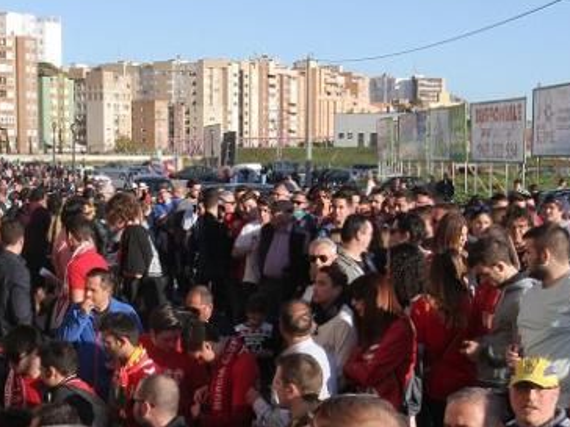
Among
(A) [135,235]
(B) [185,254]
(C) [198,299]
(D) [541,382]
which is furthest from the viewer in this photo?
(B) [185,254]

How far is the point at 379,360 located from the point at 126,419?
1522mm

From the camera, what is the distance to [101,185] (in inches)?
1167

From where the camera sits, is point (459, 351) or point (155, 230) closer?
point (459, 351)

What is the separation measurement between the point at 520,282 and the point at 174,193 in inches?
522

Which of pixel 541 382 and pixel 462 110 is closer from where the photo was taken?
pixel 541 382

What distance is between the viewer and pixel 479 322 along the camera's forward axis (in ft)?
23.8

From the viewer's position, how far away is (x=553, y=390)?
163 inches

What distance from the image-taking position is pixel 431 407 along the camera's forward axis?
7341 millimetres

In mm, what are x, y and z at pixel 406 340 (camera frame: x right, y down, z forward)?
(700, 738, 6501)

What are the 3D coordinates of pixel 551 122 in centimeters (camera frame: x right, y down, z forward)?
(815, -272, 3549)

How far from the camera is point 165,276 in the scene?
1559 centimetres

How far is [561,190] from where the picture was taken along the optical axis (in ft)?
111

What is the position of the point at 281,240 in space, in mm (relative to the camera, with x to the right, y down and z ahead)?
(-47, 288, 11906)

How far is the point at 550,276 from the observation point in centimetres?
621

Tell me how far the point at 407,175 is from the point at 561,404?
123 ft

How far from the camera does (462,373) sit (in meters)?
7.03

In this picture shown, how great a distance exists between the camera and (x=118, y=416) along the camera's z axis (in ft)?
19.9

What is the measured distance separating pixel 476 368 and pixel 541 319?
0.91 metres

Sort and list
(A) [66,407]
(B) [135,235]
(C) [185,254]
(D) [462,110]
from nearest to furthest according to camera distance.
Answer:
(A) [66,407] < (B) [135,235] < (C) [185,254] < (D) [462,110]

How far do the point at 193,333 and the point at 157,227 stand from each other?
10.1 m

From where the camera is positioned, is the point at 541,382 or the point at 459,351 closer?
the point at 541,382

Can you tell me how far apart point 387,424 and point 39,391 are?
3.90m
